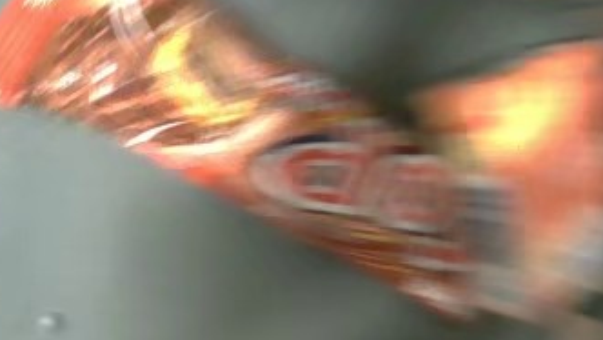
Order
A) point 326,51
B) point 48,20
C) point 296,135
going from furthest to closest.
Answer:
point 326,51 → point 296,135 → point 48,20

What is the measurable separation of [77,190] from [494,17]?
136 millimetres

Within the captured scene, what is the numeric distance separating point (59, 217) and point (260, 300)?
2.62 inches

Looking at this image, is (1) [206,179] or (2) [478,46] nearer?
(1) [206,179]

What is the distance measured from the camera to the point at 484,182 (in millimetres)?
178

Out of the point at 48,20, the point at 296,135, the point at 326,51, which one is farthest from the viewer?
the point at 326,51

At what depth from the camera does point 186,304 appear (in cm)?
17.2

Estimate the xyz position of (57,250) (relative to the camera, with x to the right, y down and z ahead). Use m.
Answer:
(-0.066, 0.022, 0.153)

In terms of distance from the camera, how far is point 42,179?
0.147 meters

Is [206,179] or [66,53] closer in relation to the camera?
[66,53]

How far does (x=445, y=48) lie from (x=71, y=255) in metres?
0.125

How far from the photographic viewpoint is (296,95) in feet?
0.482

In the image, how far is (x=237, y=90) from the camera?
139 mm

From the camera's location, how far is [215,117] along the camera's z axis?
13.9 centimetres

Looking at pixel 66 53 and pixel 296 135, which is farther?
pixel 296 135

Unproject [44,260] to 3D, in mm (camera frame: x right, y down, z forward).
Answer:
(-70, 24, 152)

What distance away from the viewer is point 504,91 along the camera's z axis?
0.575 feet

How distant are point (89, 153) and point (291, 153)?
0.053 meters

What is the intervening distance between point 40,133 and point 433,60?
0.115 m

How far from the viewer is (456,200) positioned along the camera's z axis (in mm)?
177

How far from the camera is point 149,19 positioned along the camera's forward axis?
12.6 cm

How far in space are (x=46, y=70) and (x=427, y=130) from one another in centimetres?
10.8

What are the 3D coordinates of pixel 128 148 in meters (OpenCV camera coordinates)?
(-0.047, -0.006, 0.155)
